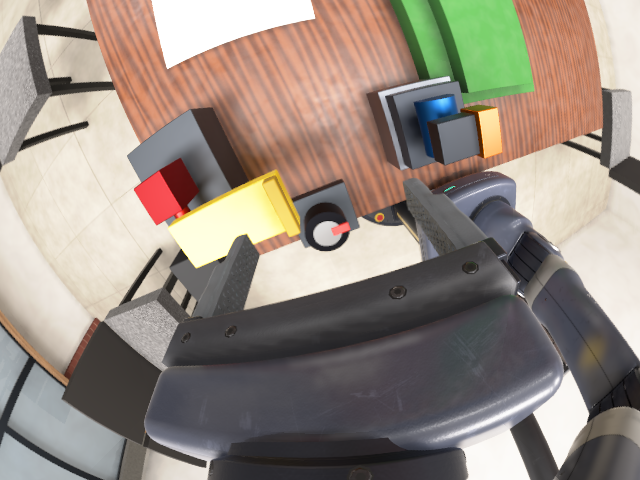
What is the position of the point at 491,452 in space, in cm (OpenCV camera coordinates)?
(112.1, 138.9, 89.3)

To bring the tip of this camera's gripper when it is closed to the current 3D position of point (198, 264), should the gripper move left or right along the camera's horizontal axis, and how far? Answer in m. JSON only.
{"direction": "left", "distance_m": 0.169}

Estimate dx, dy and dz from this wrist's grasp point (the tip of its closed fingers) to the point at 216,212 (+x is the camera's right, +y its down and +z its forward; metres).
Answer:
(-0.126, -0.020, 0.116)

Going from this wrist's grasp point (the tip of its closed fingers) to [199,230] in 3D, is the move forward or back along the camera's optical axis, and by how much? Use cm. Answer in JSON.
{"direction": "forward", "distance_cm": 12.6}

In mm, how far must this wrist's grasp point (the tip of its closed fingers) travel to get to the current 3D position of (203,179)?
322

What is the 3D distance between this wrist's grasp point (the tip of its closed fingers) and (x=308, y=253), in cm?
142.1

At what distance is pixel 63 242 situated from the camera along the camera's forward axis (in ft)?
4.251

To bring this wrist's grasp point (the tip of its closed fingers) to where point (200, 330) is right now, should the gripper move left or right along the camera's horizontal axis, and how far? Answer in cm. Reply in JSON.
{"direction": "left", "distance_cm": 4.5}

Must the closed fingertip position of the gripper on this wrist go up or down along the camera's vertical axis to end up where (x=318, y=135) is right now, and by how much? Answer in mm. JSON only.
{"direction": "up", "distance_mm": 204}

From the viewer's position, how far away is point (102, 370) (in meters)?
0.718

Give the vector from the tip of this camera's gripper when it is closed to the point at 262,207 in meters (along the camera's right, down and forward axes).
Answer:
(-0.069, -0.025, 0.120)

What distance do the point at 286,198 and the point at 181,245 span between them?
0.156m

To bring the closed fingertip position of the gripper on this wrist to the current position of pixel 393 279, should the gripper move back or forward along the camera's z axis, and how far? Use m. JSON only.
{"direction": "back", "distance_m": 0.092}

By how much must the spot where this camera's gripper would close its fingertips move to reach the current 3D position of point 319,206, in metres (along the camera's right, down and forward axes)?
(-0.005, -0.055, 0.337)

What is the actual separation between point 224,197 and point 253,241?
0.066 metres

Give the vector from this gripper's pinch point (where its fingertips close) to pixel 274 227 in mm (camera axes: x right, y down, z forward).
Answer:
(-58, -2, 134)

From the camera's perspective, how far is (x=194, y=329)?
0.247ft

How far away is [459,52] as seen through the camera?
0.320 m

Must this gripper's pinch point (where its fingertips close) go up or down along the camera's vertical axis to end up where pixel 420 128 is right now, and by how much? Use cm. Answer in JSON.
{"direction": "up", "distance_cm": 18.0}

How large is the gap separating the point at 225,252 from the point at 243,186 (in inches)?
3.56
